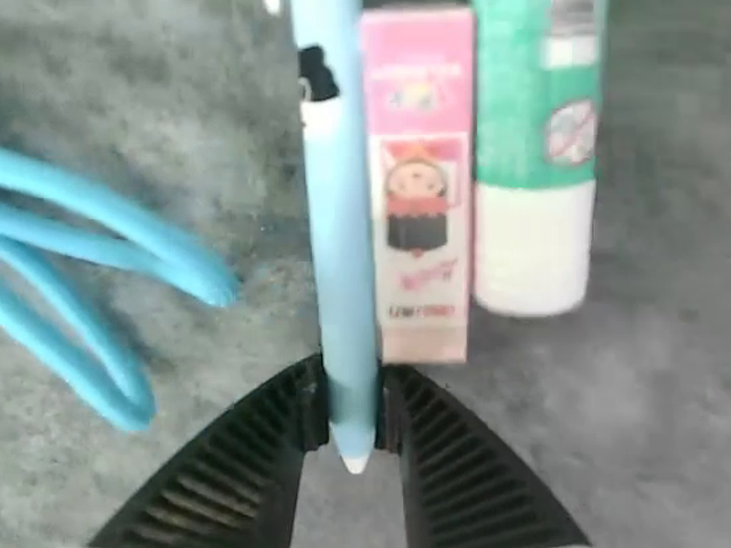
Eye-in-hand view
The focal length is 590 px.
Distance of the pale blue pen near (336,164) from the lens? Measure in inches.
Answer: Approx. 4 in
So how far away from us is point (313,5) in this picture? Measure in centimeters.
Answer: Approx. 9 cm
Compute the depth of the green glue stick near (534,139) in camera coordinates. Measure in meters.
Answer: Approx. 0.09 m
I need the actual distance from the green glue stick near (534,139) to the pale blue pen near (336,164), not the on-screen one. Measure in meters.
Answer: Approx. 0.03 m
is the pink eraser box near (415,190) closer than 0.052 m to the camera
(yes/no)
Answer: No
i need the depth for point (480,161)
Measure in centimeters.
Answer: Approx. 10 cm
